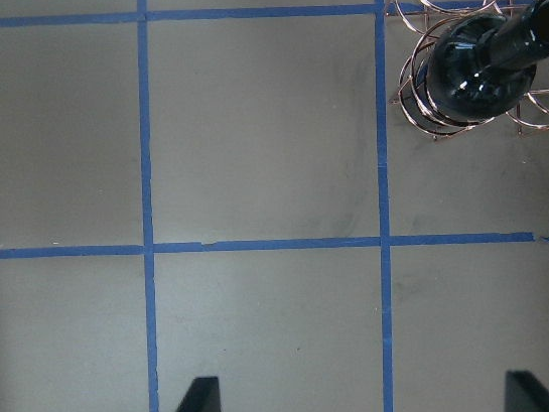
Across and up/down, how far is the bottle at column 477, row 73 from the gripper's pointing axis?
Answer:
You'd move 8.5 centimeters to the right and 13.4 centimeters up.
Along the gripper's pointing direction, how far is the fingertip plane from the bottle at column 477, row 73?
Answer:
Around 14.9 centimeters to go.
